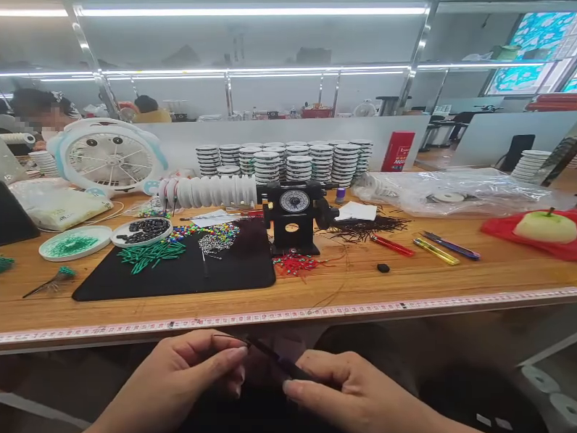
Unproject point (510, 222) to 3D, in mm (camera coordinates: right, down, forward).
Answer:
(482, 12, 556)

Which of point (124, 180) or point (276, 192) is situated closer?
point (276, 192)

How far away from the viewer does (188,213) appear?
569 mm

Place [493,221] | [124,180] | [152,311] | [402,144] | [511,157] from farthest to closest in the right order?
[511,157] > [402,144] > [124,180] > [493,221] > [152,311]

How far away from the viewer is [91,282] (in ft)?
1.152

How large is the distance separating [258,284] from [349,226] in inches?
10.44

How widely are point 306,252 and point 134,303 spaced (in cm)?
28.8

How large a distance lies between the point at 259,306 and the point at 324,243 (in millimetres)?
201

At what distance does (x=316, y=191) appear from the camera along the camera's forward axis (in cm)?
39.3

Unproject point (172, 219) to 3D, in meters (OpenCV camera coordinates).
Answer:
(-0.275, 0.010, 0.521)

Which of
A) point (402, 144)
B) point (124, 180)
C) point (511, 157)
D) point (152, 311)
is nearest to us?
point (152, 311)

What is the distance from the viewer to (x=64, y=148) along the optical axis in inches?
19.07

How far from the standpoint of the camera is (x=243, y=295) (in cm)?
35.1

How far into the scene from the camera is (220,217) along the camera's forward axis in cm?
55.9

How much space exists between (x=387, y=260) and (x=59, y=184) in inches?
32.86

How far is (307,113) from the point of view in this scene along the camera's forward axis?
2.835 m

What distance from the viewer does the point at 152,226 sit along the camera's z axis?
0.491 m

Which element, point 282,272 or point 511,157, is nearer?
point 282,272

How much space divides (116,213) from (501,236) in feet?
2.901

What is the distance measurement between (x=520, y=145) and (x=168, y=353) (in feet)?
4.196

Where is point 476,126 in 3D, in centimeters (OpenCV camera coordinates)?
(71.2, -45.6, 89.6)

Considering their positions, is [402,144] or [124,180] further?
[402,144]

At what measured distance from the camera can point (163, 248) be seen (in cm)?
42.7
